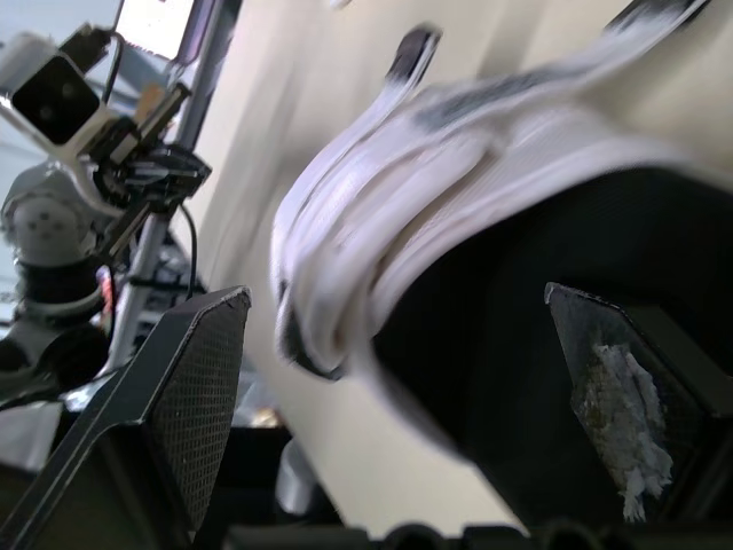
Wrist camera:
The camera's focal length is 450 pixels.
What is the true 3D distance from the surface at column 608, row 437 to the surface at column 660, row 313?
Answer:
0.9 inches
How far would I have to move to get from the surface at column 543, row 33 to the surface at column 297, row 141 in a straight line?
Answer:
8.2 inches
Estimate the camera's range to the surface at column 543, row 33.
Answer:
6.1 inches
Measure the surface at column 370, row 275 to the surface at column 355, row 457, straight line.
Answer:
4.5 inches
